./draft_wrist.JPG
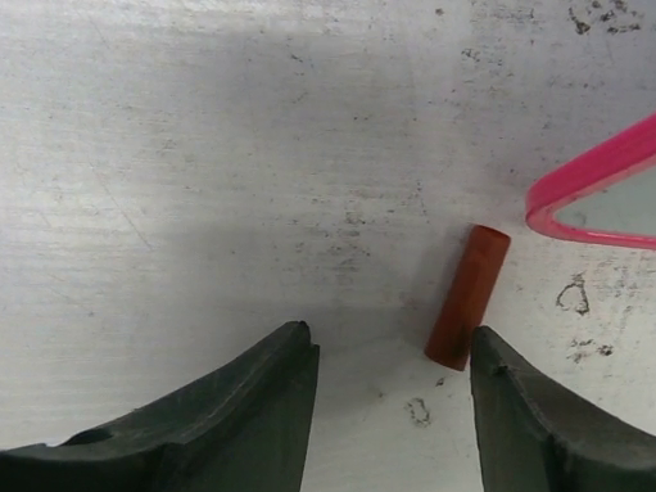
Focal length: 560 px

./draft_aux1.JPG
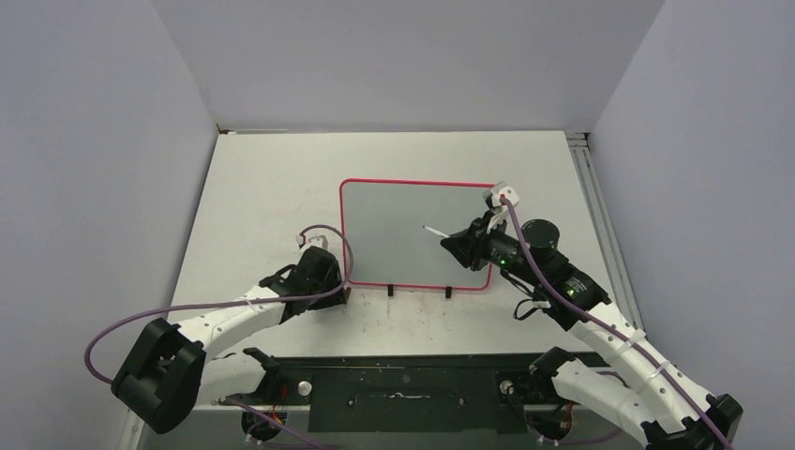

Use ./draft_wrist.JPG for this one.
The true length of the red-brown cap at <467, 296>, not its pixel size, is 4 cm.
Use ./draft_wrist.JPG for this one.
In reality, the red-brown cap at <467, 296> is 1 cm wide.
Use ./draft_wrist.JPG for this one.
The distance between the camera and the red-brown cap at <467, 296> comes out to 16 cm.
